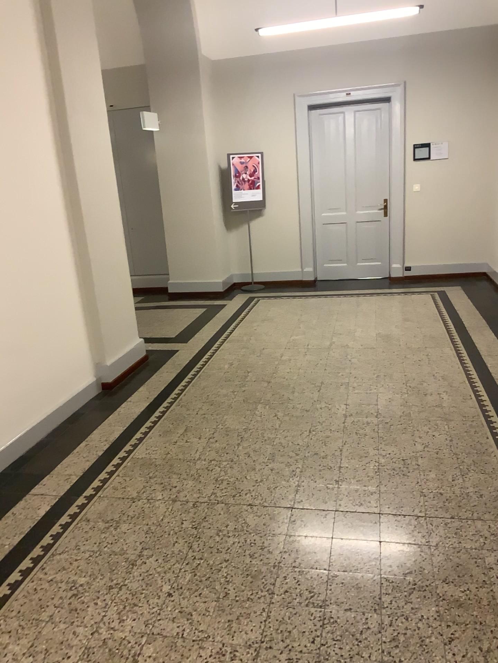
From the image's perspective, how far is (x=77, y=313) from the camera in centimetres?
404

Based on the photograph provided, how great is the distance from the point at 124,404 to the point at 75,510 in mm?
1315

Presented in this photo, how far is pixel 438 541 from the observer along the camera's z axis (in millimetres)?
2293

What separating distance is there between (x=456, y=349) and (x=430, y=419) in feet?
4.45

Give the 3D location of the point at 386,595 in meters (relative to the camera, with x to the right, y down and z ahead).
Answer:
(0.51, 1.00, 2.04)

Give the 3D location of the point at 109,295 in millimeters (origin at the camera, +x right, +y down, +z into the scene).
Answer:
(-1098, -229, 4359)

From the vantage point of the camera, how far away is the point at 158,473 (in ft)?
9.82

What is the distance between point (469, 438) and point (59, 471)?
231 cm

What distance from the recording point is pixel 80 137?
405cm

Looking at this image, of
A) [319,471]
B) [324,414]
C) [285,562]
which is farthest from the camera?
[324,414]

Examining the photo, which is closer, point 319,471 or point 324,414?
point 319,471

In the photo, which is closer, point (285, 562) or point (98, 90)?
point (285, 562)

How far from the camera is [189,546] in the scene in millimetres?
2385

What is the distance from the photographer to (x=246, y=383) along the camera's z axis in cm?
417

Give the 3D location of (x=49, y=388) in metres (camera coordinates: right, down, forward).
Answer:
(-1.33, 0.43, 3.68)

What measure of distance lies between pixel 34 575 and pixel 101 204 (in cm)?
280

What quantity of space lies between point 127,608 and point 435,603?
1134mm

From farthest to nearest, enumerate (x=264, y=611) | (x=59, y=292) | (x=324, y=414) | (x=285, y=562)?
(x=59, y=292) → (x=324, y=414) → (x=285, y=562) → (x=264, y=611)

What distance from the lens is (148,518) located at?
261 centimetres

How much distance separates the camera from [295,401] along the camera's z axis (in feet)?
12.4

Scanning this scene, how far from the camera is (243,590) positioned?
212 centimetres

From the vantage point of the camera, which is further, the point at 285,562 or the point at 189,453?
the point at 189,453

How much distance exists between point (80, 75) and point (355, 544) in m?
3.63
